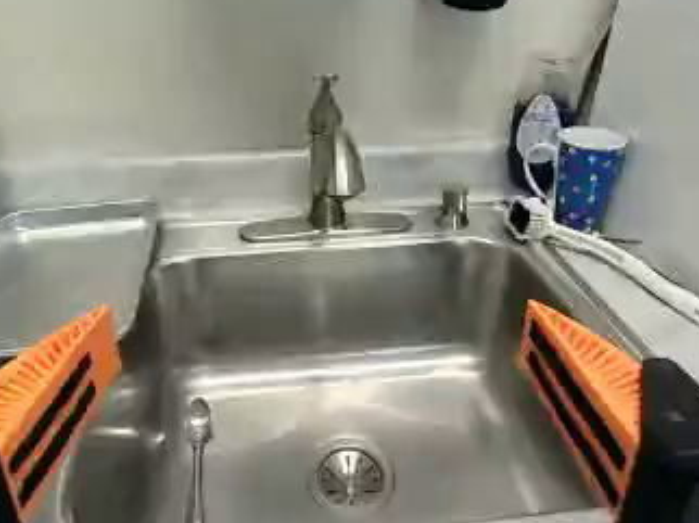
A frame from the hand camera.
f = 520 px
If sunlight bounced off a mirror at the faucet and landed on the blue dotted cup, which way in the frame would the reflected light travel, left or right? right
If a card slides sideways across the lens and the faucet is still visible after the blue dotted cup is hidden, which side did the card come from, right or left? right
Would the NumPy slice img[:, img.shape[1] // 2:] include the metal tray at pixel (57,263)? no
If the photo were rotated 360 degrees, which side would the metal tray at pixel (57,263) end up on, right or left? left
